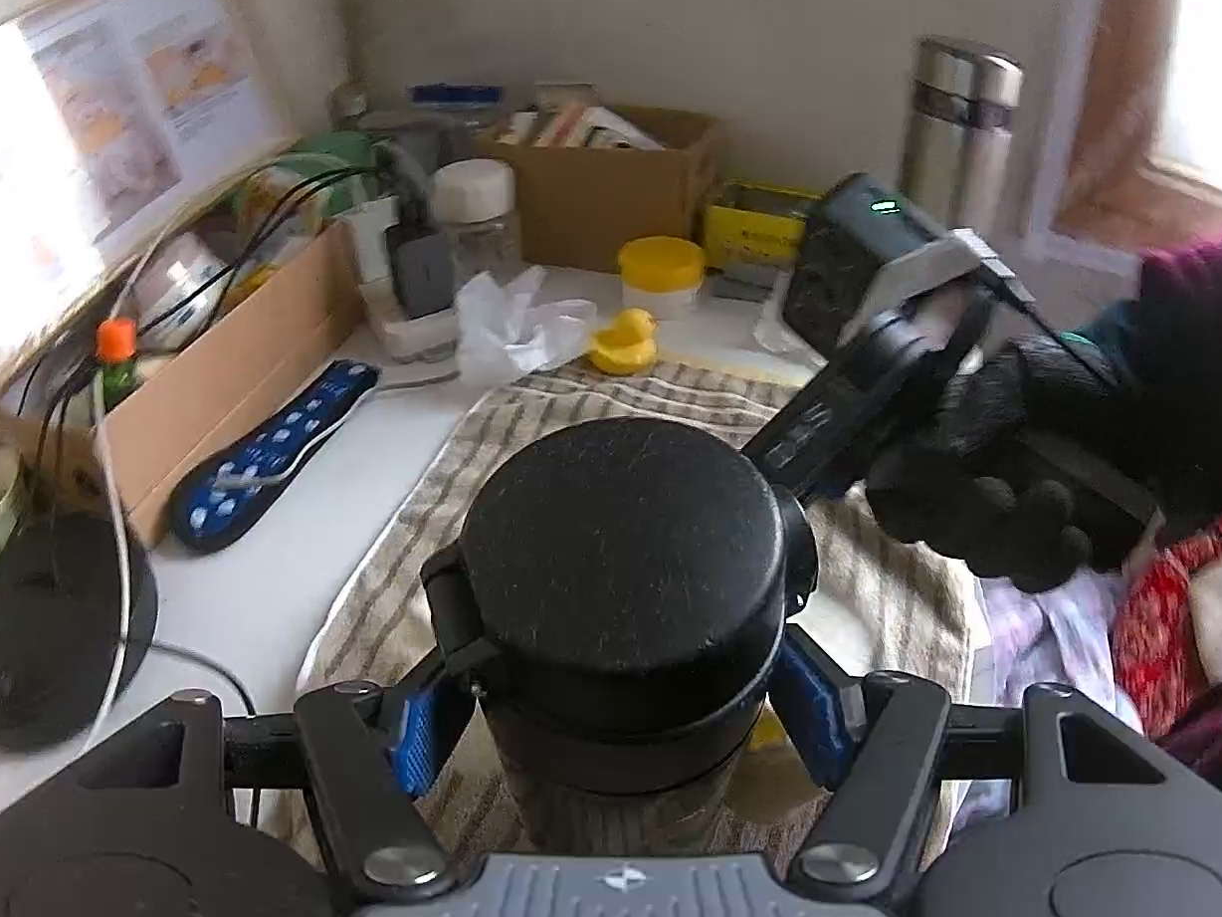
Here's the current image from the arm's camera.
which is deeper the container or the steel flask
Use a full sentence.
Ranking the container and the steel flask by depth, the farther comes out as the steel flask.
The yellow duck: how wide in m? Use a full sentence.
A grasp on the yellow duck requires a jaw opening of about 0.046 m.
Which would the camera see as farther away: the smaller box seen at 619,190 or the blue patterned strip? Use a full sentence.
Of the smaller box seen at 619,190 and the blue patterned strip, the more distant from the viewpoint is the smaller box.
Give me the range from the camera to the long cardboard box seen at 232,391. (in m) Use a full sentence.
As far as I can tell, the long cardboard box seen at 232,391 is 0.447 m from the camera.
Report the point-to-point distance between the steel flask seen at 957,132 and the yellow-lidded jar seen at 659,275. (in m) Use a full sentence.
The yellow-lidded jar lies at a distance from the steel flask of about 0.249 m.
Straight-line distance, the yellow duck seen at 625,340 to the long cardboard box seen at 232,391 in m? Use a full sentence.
From the yellow duck to the long cardboard box seen at 232,391 it is 0.269 m.
